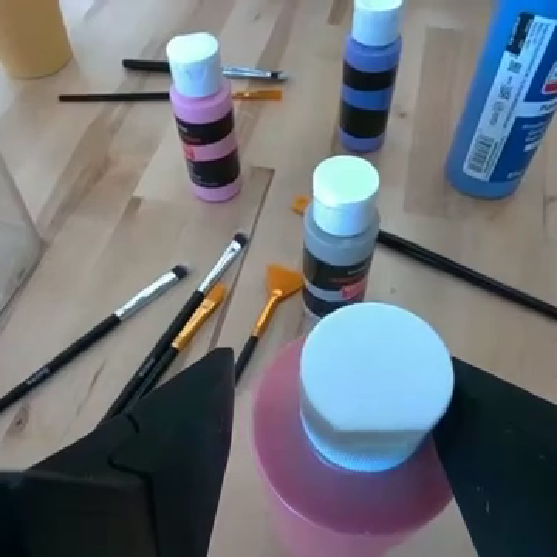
Does the small dark bottle at x=367, y=70 appear somewhere other than right of the photo's centre?
no

To wedge a folded napkin into the gap between the small dark bottle at x=367, y=70 and the tall pink bottle at x=198, y=90, which side of the tall pink bottle at x=198, y=90 should it go against, from the camera's view: right or left?
right

